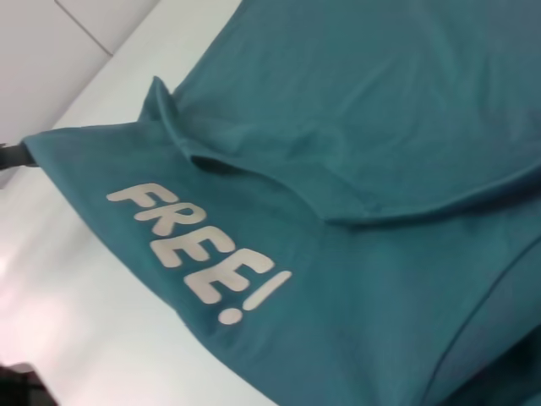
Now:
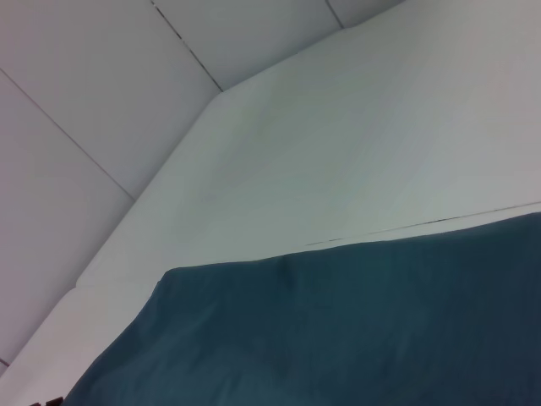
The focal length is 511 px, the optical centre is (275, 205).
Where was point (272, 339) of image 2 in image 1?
out of view
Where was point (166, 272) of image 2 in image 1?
out of view
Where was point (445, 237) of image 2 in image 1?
out of view
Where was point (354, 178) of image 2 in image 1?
out of view
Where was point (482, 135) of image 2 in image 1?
out of view
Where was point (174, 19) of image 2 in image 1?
out of view
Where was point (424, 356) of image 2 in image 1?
out of view
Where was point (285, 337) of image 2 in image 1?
out of view
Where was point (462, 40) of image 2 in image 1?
out of view
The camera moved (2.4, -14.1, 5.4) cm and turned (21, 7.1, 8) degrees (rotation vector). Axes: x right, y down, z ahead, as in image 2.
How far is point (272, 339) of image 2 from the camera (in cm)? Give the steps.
Same point in image 1: out of view, so can't triangulate
Estimated depth: about 47.0 cm
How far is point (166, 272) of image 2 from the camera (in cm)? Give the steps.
Same point in image 1: out of view, so can't triangulate
Estimated depth: about 69.3 cm
